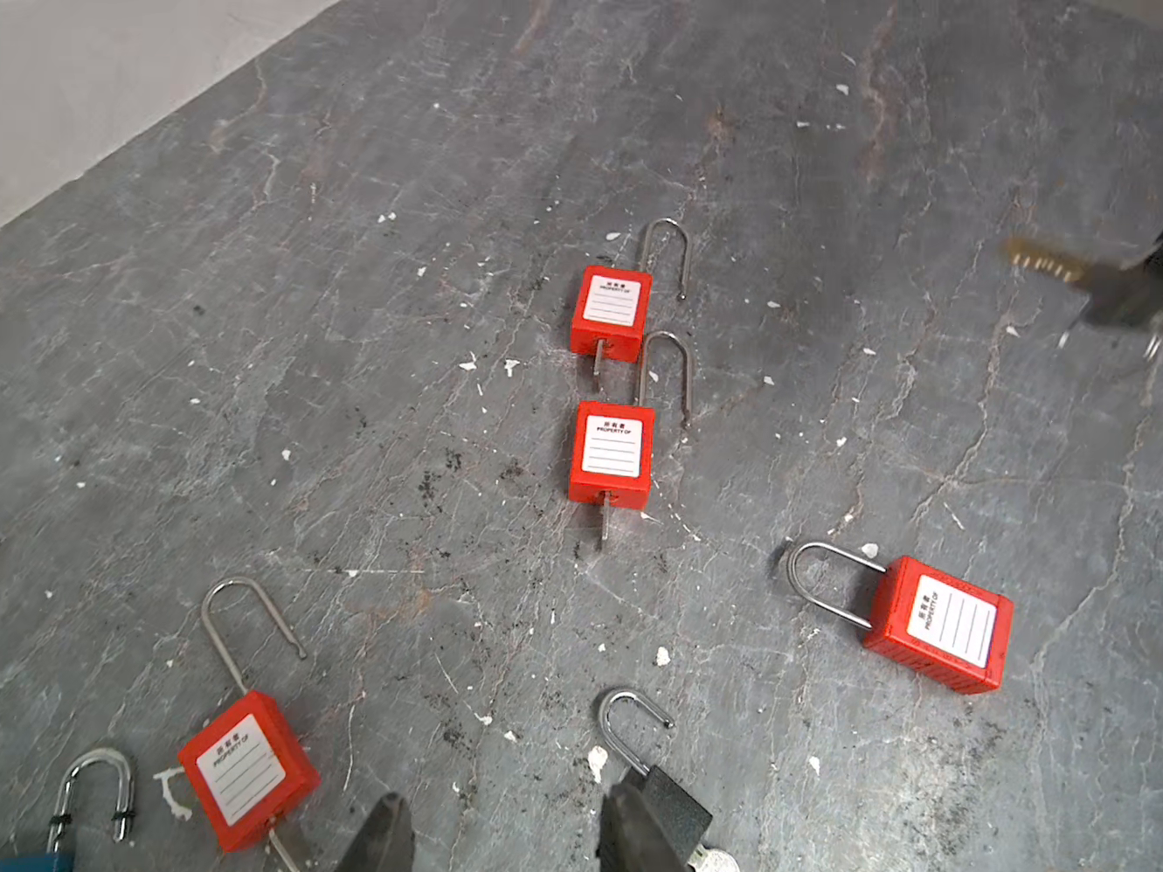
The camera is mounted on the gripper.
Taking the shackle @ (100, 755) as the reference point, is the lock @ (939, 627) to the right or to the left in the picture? right
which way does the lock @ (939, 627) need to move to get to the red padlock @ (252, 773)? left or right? left
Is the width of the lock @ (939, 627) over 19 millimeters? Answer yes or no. yes
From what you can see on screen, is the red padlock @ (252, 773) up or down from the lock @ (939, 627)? down
